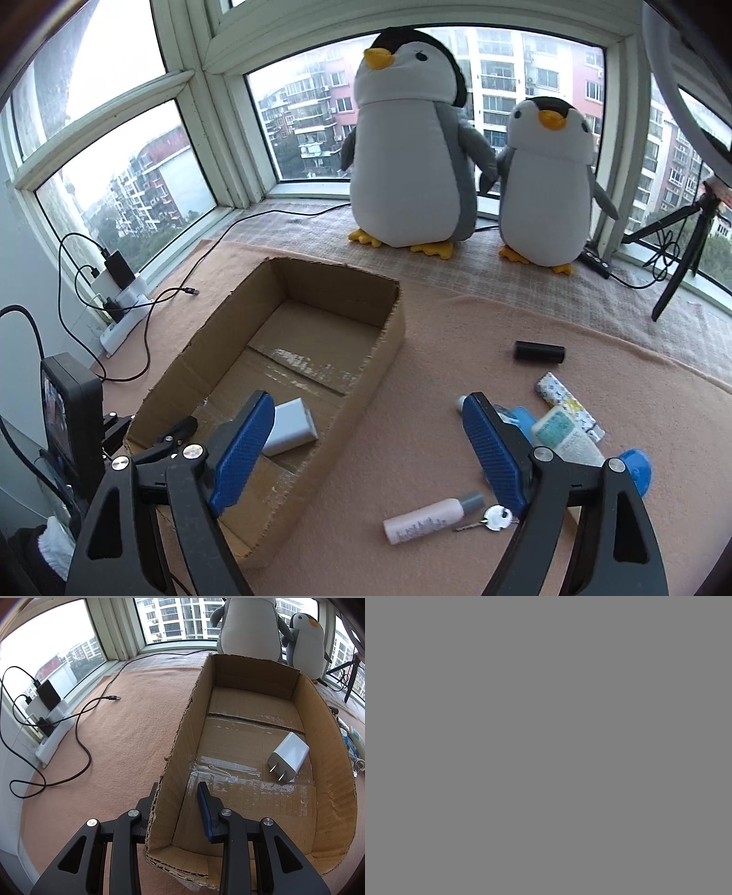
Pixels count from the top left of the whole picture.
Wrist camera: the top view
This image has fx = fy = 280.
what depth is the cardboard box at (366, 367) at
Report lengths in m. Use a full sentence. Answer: The depth of the cardboard box at (366, 367) is 0.190 m.
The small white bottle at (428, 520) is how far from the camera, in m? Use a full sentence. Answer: From the viewpoint of this photo, the small white bottle at (428, 520) is 0.151 m away.
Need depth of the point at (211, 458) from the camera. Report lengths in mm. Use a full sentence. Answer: In camera coordinates, the point at (211, 458) has a depth of 67 mm.
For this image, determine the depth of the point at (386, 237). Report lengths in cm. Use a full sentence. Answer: The camera is separated from the point at (386, 237) by 36.6 cm.
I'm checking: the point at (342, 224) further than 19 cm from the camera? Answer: Yes.
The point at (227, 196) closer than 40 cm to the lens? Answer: No.
